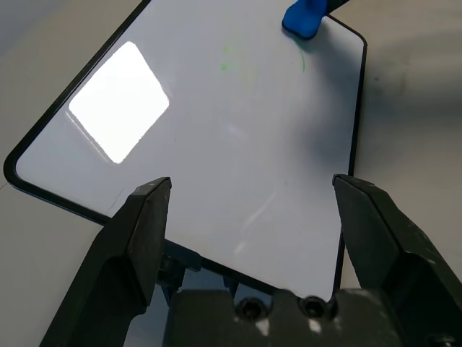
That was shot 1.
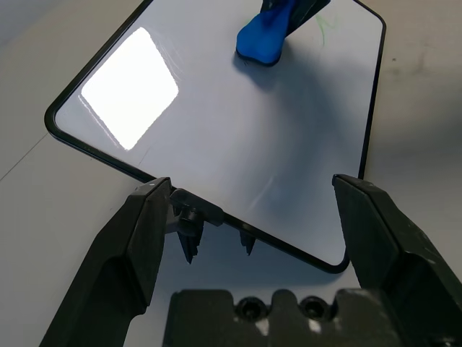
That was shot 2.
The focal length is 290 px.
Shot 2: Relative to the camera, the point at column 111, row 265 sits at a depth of 7 cm.
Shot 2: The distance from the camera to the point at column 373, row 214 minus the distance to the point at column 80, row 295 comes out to 2 cm.
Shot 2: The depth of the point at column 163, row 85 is 19 cm.
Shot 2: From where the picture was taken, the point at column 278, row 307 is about 6 cm away.
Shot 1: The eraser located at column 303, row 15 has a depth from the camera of 27 cm.
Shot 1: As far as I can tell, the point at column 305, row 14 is 27 cm from the camera.
